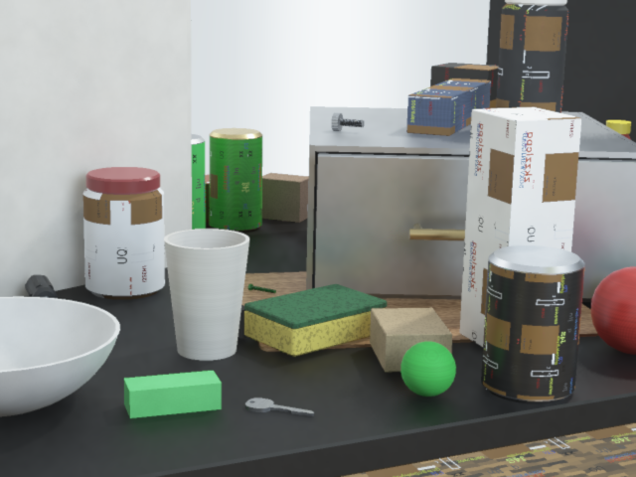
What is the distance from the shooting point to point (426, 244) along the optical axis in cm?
112.0

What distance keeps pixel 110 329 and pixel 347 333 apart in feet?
0.713

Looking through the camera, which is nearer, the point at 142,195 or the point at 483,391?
the point at 483,391

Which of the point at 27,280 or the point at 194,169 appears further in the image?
the point at 194,169

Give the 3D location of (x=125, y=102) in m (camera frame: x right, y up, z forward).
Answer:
(-0.196, 0.139, 1.171)

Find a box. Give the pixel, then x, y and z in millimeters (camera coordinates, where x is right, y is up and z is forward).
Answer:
(446, 106), at (133, 136, 1180)

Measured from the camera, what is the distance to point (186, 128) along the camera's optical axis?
1.232 m

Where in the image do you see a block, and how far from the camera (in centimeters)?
(172, 394), 84.6 centimeters

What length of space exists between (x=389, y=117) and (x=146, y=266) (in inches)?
14.00

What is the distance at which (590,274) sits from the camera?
44.39 inches

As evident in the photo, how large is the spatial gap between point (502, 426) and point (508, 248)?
14.2cm

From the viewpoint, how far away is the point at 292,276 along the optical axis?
3.981 ft

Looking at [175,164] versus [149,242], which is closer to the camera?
[149,242]

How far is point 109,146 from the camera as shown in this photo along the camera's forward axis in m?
1.167

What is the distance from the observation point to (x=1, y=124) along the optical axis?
107.6 cm

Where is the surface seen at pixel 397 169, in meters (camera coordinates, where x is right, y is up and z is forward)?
(0.077, 0.066, 1.102)

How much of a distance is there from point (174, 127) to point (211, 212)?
0.216 m

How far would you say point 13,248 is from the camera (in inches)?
43.68

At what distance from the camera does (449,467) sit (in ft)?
8.951
